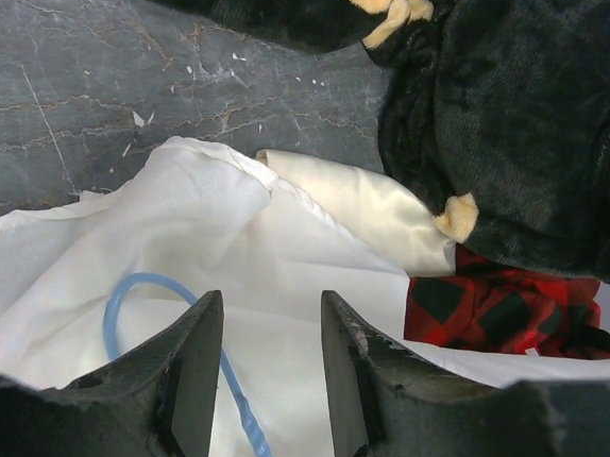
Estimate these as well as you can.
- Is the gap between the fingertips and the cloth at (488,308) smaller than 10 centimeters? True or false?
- False.
